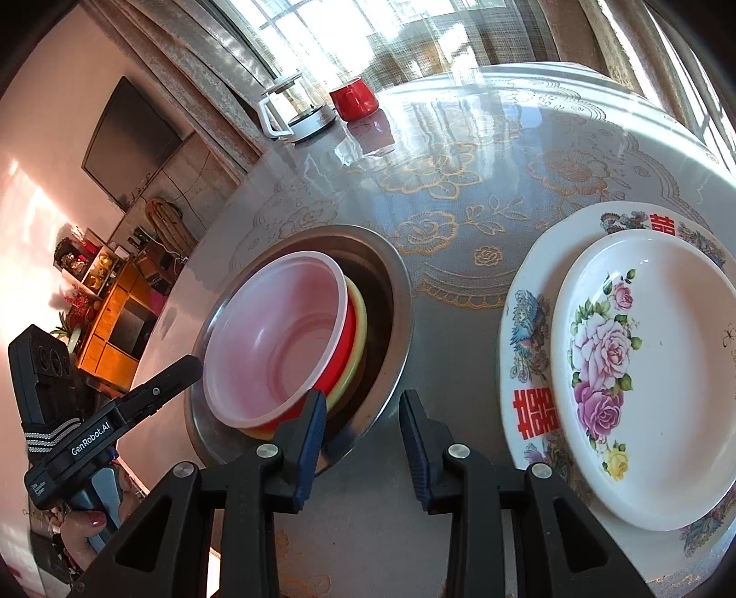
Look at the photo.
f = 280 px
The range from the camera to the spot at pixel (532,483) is 0.06 meters.
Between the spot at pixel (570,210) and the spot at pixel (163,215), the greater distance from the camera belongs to the spot at pixel (163,215).
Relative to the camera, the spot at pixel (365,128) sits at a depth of 0.44 meters.
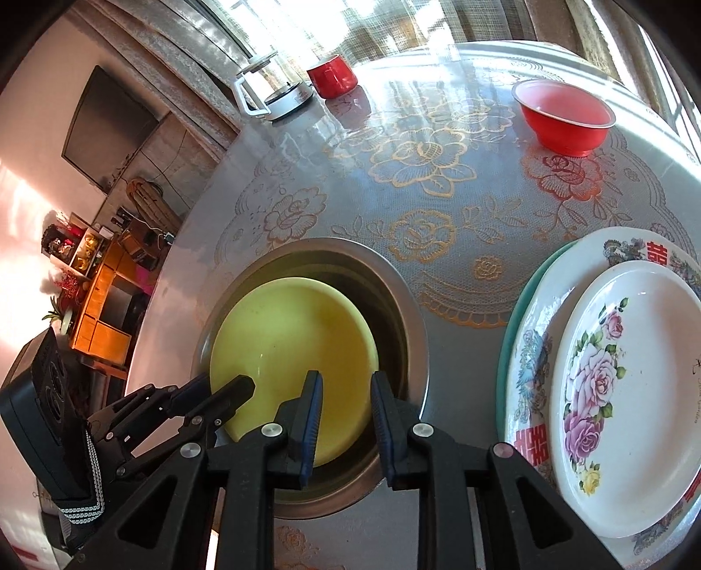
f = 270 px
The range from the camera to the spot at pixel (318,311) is 0.16 meters.
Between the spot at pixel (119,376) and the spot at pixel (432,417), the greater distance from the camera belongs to the spot at pixel (119,376).
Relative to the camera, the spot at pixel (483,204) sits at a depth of 0.19 meters.
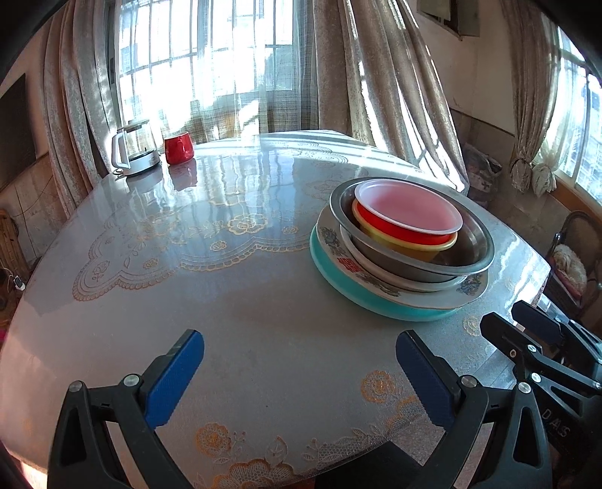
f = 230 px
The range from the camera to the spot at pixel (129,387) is 0.06 meters.
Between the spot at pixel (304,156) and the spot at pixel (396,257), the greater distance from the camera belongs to the spot at pixel (304,156).
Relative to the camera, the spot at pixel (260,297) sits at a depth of 0.22 meters.
